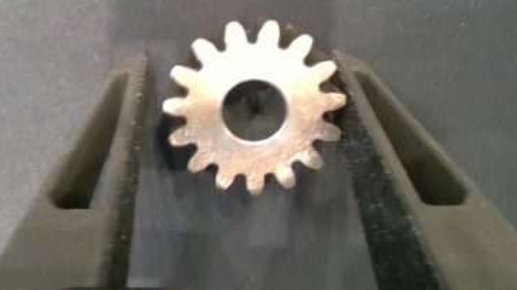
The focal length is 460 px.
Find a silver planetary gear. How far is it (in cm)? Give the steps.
Position in the image: (249, 61)
Edges: (243, 173), (268, 22)
Size in the image = sqrt((268 - 243)**2 + (173 - 22)**2) = 153 px
Physical size ~ 3.8 cm
Depth = focal length * physical size / size in the image = 460 * 3.8 / 153 = 11.4 cm
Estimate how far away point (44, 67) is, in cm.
13.2
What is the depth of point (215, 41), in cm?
12.6
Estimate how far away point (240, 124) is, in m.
0.125
